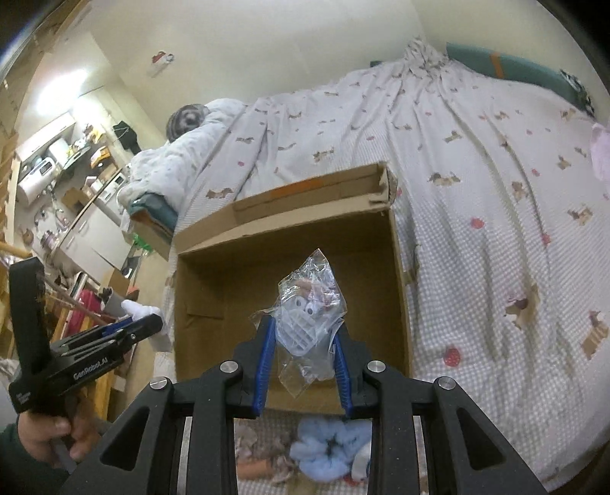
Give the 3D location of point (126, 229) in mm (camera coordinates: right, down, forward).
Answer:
(-740, -147, 773)

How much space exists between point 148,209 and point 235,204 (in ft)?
0.999

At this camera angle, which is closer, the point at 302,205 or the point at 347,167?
the point at 302,205

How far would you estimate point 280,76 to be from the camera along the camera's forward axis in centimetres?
119.1

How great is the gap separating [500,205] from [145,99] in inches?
83.38

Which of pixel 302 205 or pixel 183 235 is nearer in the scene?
pixel 183 235

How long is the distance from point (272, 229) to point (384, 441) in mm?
221

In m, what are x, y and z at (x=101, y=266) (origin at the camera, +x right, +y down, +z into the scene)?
(-2.159, 0.029, 1.824)

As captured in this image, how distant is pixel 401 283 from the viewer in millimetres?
186

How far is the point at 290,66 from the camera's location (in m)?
1.134

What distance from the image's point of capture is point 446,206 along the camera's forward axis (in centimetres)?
32.2

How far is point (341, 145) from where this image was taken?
0.582 m

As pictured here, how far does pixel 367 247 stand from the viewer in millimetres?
291

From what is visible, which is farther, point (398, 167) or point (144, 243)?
point (144, 243)

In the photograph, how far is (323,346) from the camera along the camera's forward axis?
4.25 inches

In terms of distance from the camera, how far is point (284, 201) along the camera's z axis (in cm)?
41.3

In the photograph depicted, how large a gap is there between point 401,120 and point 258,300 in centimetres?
65.9

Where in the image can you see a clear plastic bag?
[309, 312]
